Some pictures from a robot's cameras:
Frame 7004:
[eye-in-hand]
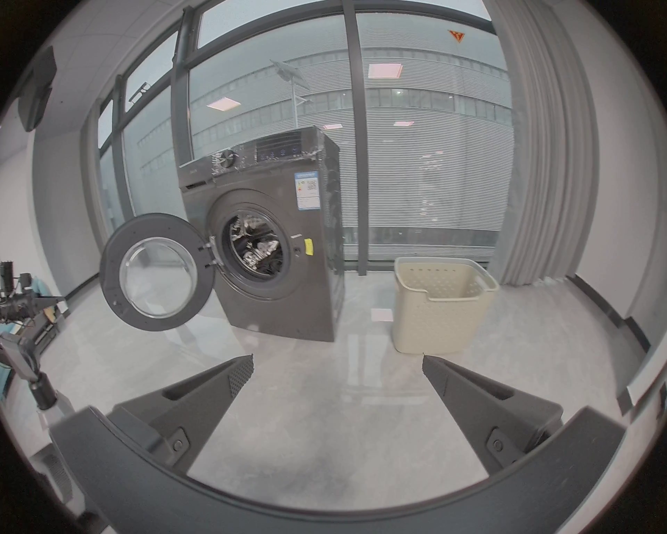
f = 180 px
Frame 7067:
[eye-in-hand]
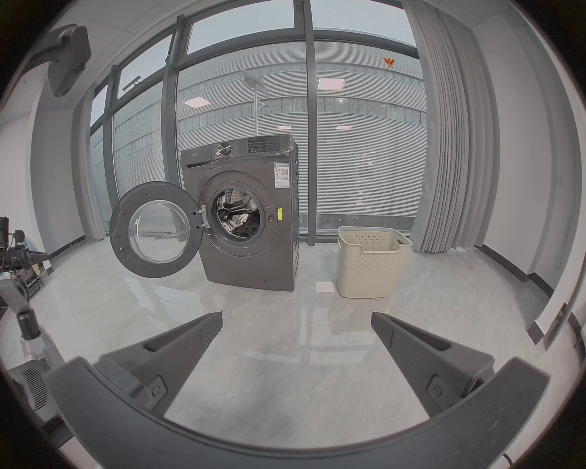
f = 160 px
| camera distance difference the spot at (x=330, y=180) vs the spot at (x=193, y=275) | 30.1 cm |
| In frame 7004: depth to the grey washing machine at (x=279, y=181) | 48.9 cm |
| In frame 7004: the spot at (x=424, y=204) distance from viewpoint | 112.4 cm |
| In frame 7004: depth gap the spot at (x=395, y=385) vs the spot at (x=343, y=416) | 8.2 cm |
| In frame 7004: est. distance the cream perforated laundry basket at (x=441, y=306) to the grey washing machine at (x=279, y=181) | 64.9 cm |
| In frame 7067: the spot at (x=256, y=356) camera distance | 53.8 cm |
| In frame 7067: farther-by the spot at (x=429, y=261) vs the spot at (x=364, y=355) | 58.6 cm |
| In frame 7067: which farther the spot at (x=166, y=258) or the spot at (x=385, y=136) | The spot at (x=385, y=136) |
